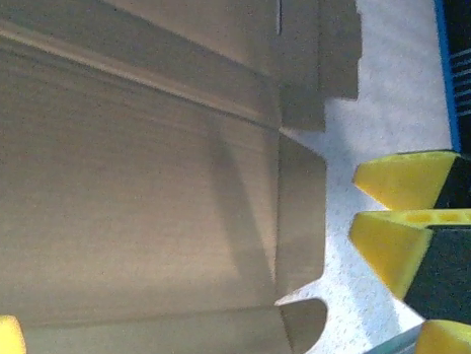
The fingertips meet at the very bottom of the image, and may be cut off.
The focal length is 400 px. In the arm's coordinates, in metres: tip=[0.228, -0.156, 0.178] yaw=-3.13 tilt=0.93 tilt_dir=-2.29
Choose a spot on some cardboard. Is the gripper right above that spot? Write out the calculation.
Cardboard: pixel (115, 195)
Where the gripper would land: (17, 293)
Offset right in the image ≈ 0.057 m
Offset up in the image ≈ 0.062 m
Image right, in the arm's axes = (cos(yaw), sin(yaw)) = (cos(-3.13), sin(-3.13)) = (-1.000, -0.012)
Image up, in the arm's axes = (-sin(yaw), cos(yaw)) = (0.012, -1.000)
Move = offset right × image right + offset up × image up = 0.057 × (-1.000, -0.012) + 0.062 × (0.012, -1.000) = (-0.056, -0.063) m
Goal = tip + move = (0.228, -0.156) + (-0.056, -0.063) = (0.172, -0.219) m
Distance to move = √((-0.056)² + (-0.063)²) = 0.084 m
Lined up (within 0.02 m)? 0.084 ≥ 0.02, so no
